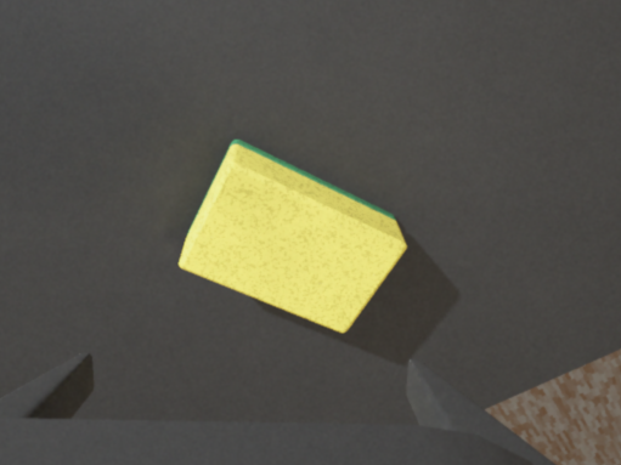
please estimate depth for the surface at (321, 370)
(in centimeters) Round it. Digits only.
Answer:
32
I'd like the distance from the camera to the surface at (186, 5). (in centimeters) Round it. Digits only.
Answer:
22
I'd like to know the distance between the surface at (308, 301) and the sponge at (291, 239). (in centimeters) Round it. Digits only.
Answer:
3
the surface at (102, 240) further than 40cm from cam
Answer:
No
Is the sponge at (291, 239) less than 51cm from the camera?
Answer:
Yes
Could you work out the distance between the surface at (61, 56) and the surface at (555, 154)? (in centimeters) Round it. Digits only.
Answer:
22
